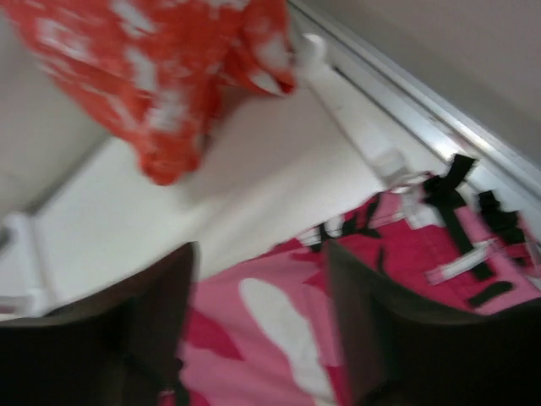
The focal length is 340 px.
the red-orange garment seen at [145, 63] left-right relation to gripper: Left
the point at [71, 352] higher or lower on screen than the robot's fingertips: Lower
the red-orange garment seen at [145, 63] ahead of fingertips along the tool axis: 18 cm
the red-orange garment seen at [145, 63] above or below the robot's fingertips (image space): Above
